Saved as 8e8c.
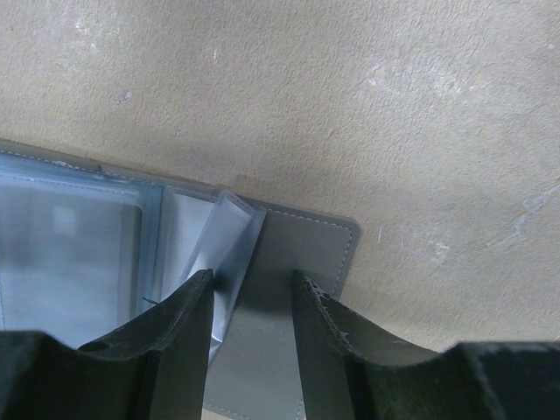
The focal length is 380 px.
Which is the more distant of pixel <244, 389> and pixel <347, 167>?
pixel <244, 389>
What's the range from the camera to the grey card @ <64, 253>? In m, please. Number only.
0.144
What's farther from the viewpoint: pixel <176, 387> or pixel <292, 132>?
pixel <292, 132>
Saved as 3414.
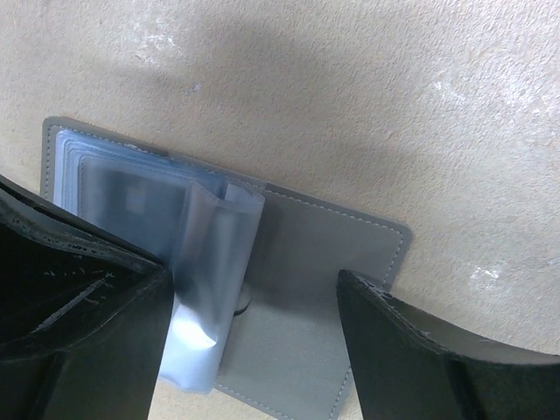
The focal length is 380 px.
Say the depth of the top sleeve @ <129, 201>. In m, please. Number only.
0.158
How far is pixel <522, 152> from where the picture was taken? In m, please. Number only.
0.129
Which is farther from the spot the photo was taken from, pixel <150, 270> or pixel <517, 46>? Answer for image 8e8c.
pixel <150, 270>
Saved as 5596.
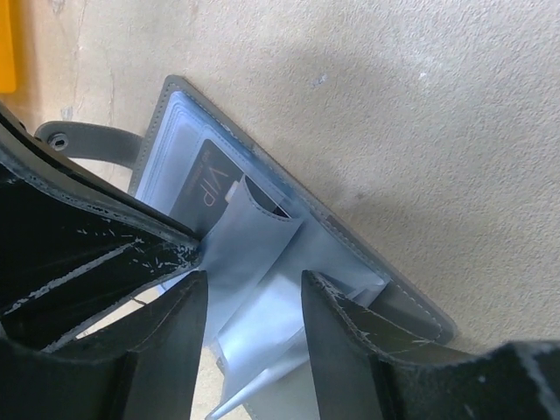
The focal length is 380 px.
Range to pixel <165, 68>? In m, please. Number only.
0.183
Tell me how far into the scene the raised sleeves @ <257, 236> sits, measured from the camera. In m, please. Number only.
0.149
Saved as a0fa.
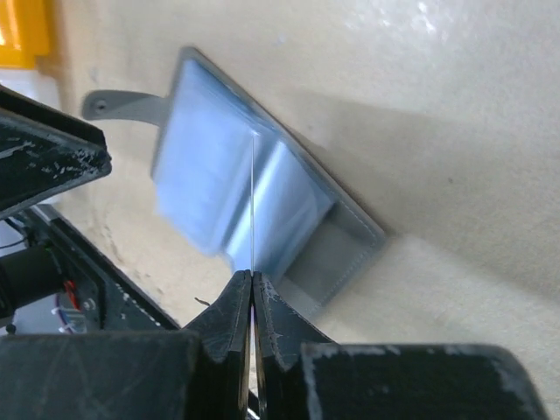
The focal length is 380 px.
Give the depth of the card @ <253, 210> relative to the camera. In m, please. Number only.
0.210
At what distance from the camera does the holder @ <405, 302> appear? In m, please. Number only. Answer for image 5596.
0.132
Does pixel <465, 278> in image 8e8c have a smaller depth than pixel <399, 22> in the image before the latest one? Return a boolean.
False
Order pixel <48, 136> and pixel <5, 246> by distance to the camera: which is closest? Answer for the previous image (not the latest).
pixel <5, 246>
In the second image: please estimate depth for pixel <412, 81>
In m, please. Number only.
0.129
